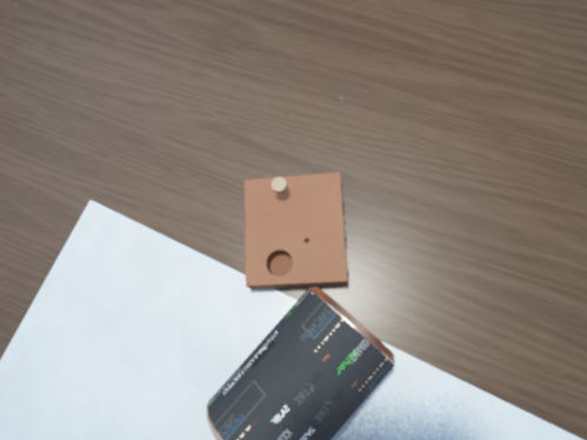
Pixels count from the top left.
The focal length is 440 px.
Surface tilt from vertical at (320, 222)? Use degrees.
90
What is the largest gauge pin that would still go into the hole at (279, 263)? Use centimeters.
2.0
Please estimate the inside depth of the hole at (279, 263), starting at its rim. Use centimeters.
1.7
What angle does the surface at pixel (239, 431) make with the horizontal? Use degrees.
12
